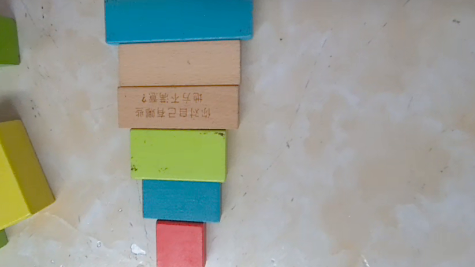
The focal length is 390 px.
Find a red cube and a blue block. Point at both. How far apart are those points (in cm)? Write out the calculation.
Red cube: pixel (180, 245), depth ≈ 24.5 cm
Blue block: pixel (181, 200), depth ≈ 24.3 cm
Offset in the image plane ≈ 2.6 cm
Depth offset = 24.5 − 24.3 = 0.2 cm
Distance = √(offset in the image plane² + depth offset²) = √(2.6² + 0.2²) = 2.6 cm
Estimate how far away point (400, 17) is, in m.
0.222
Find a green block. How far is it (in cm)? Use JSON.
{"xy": [177, 155], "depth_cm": 23.9}
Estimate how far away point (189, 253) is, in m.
0.244
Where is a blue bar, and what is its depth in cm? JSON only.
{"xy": [180, 13], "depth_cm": 22.9}
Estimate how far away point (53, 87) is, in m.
0.267
